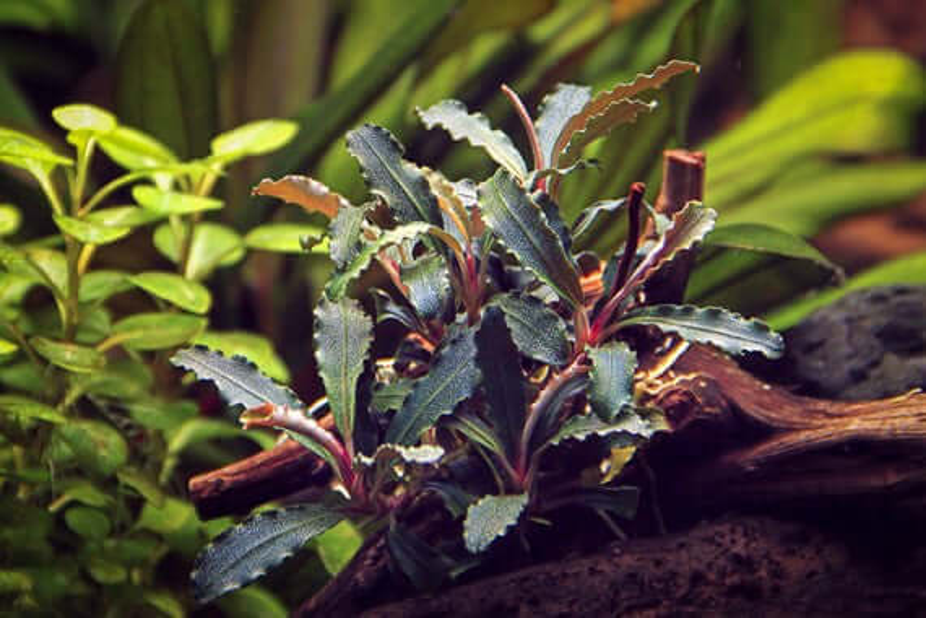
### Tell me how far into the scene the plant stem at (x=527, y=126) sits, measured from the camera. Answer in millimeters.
Around 301 millimeters.

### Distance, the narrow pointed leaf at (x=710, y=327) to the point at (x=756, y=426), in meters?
Around 0.036 meters.

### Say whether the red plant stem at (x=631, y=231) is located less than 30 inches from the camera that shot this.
Yes.

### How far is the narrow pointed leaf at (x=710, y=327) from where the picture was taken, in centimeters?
Around 28.0 centimeters.

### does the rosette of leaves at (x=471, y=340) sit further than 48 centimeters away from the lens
No.

